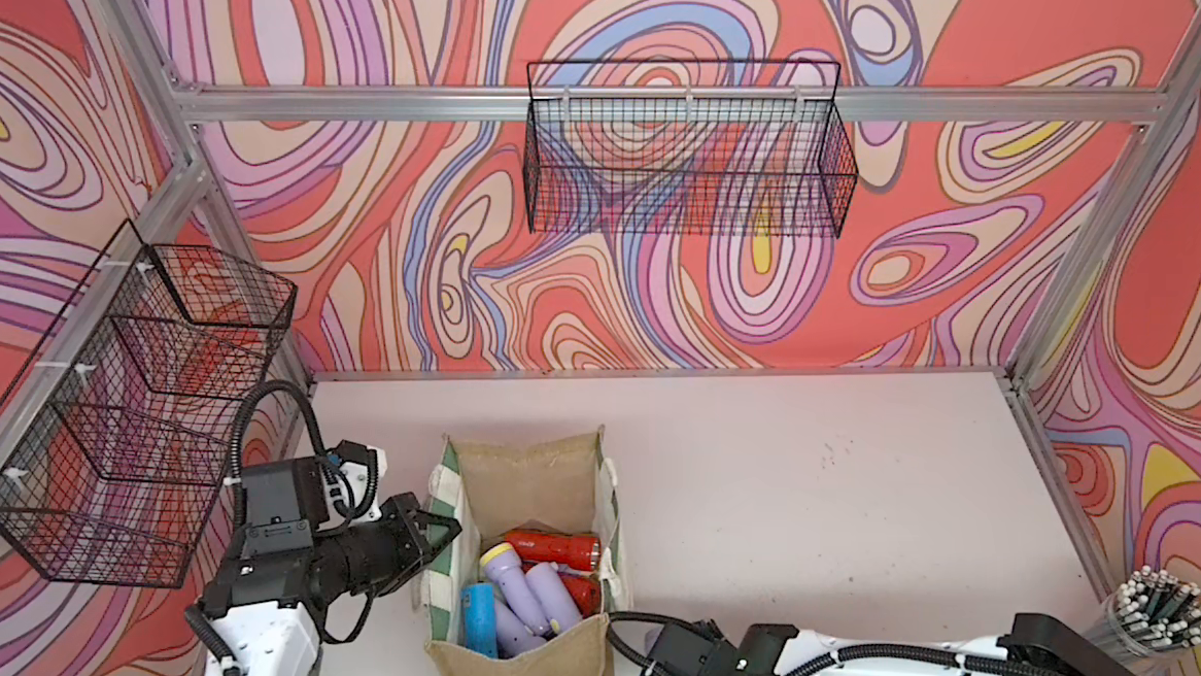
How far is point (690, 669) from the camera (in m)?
0.678
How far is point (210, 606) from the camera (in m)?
0.535
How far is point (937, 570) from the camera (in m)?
1.002
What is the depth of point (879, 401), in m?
1.245
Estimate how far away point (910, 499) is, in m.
1.088
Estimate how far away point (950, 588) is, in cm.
98.6
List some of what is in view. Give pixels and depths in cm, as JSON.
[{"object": "burlap tote bag", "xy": [523, 605], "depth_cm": 89.7}, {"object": "long purple flashlight", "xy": [541, 588], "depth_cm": 88.6}, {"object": "metal cup of pencils", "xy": [1156, 607], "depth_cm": 80.1}]
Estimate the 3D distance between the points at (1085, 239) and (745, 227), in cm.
47.8
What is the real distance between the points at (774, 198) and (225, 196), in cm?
73.3
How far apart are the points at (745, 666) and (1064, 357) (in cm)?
84.2
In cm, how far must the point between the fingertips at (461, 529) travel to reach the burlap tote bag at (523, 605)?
15.2
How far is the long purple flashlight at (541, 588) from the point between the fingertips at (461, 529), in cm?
14.2
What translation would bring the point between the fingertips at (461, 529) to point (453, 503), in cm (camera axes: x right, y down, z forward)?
-1.4, -2.6, 2.1
